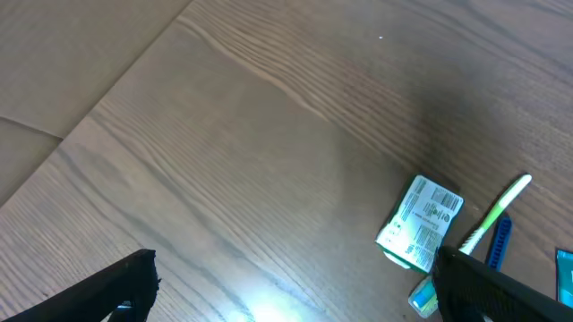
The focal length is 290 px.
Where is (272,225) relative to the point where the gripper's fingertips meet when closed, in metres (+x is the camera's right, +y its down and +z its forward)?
(-0.018, 0.043, 0.250)

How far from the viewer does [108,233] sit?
37.2 cm

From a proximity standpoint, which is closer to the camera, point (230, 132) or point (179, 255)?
point (179, 255)

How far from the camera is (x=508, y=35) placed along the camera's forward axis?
0.369m

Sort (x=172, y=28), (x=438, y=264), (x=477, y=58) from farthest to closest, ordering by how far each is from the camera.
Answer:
1. (x=172, y=28)
2. (x=477, y=58)
3. (x=438, y=264)

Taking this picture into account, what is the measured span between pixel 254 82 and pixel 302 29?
0.106 metres

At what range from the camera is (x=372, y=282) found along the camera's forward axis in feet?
1.030

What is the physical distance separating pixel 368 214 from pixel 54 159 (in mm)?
442

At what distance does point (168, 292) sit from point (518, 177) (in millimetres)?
423

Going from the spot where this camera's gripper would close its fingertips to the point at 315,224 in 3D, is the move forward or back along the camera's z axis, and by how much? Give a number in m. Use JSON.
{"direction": "forward", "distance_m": 0.244}

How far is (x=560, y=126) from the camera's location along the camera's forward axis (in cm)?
33.0

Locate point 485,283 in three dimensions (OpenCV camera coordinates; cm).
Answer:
(4.8, 3.0, 7.0)

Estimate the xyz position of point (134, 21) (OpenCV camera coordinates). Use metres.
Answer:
(-0.221, -0.201, 0.414)

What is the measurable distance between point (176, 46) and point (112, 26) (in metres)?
0.085

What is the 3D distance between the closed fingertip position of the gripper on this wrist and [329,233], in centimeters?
24.8

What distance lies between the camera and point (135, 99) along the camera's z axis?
0.423m

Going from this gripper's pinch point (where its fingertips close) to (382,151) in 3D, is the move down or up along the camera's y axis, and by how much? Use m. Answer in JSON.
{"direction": "up", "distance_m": 0.046}

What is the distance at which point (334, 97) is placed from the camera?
380 millimetres

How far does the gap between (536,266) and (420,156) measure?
15.9 centimetres

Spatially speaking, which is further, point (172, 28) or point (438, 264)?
point (172, 28)

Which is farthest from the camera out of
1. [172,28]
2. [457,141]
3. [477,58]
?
[172,28]

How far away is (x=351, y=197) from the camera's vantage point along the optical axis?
34.2cm

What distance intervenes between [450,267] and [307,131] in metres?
0.297

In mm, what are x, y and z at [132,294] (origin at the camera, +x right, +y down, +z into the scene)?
(-44, 38, 82)

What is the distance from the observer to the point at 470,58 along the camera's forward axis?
36.8 cm

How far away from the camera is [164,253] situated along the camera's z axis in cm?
35.5

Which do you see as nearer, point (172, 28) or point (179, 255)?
point (179, 255)
